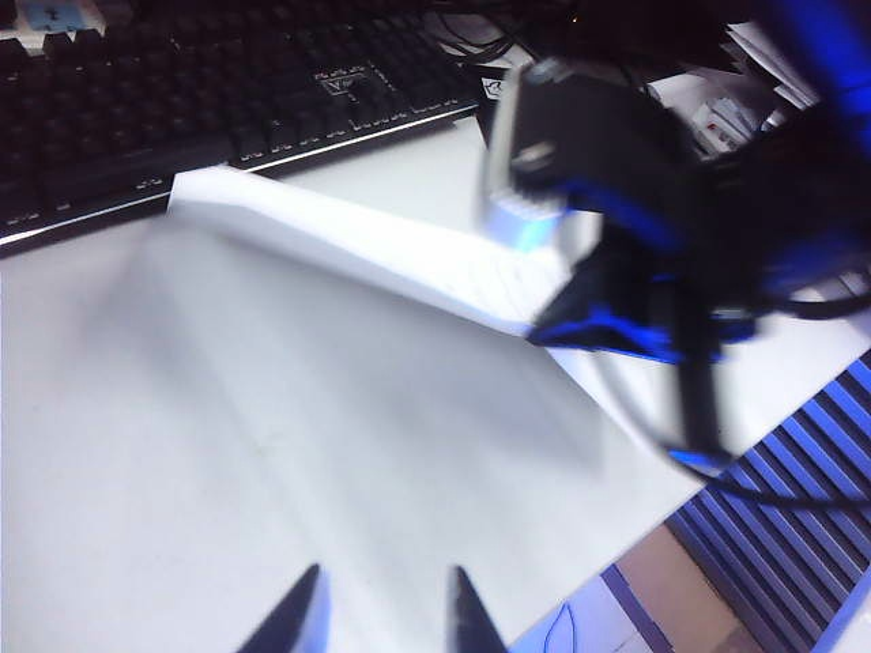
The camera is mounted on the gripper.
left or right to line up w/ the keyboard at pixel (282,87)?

Easy: left.

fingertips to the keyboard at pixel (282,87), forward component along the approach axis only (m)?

Roughly 0.408m.

